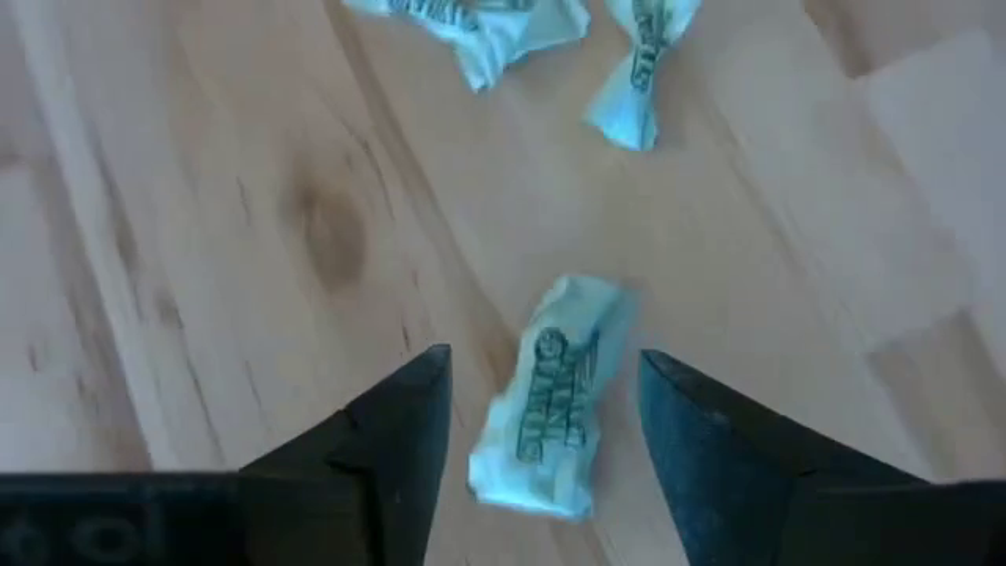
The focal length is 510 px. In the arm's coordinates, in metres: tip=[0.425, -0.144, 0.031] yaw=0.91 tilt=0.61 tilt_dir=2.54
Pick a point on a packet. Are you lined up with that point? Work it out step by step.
Packet: pixel (536, 448)
Spot straight below the gripper: (550, 384)
Offset right in the picture: about -0.003 m
Offset up in the picture: about -0.016 m
Picture right, in the arm's axes = (cos(yaw), sin(yaw)) = (cos(0.91), sin(0.91)) = (0.614, 0.790)
Picture up, in the arm's axes = (-sin(yaw), cos(yaw)) = (-0.790, 0.614)
Move = offset right * picture right + offset up * picture up = -0.003 * (0.614, 0.790) + (-0.016) * (-0.790, 0.614) = (0.011, -0.012) m
Goal = tip + move = (0.425, -0.144) + (0.011, -0.012) = (0.436, -0.156) m
Length of the move = sqrt(0.011^2 + (-0.012)^2) = 0.016 m
Lined up (within 0.02 m)? 0.016 < 0.02, so yes
